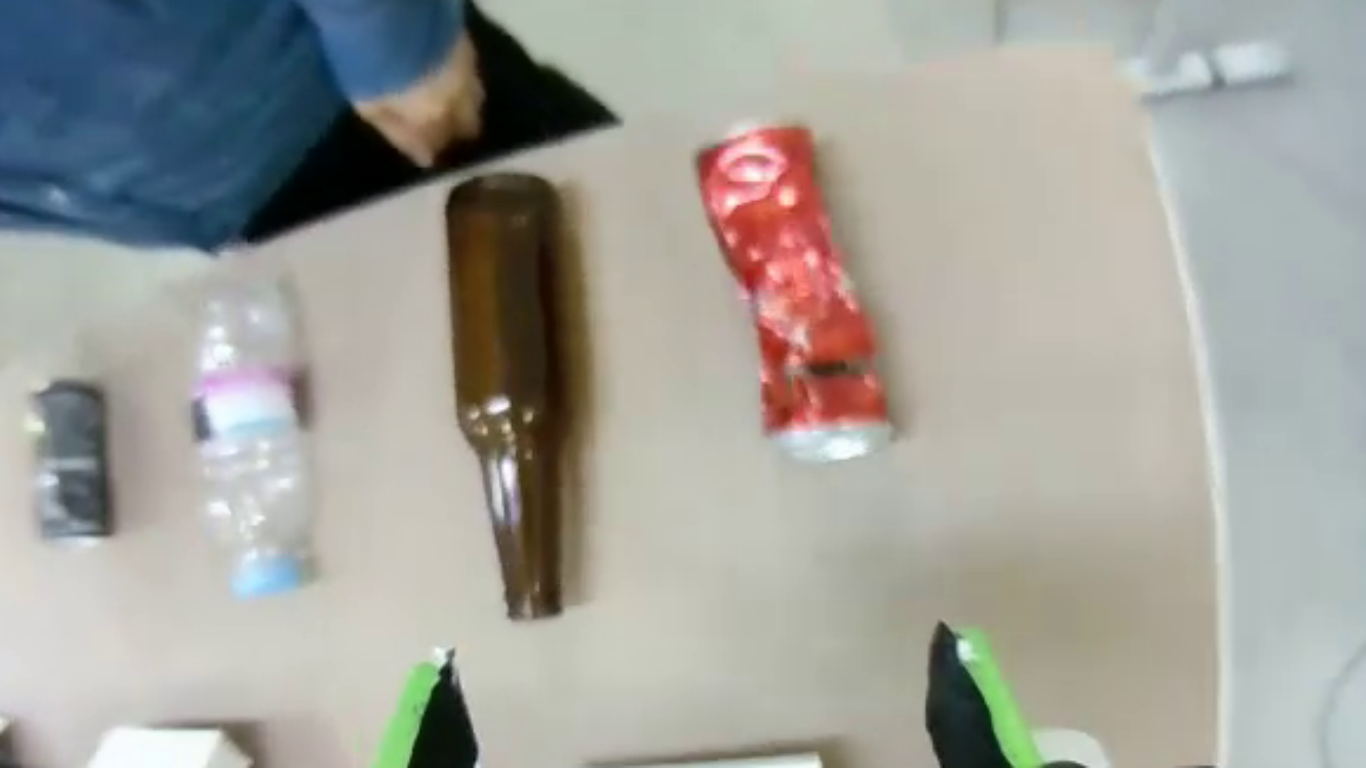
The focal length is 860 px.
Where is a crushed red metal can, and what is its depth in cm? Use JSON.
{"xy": [794, 290], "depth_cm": 31.8}
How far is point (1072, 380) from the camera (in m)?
0.322
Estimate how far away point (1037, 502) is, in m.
0.326
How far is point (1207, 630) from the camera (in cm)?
30.0
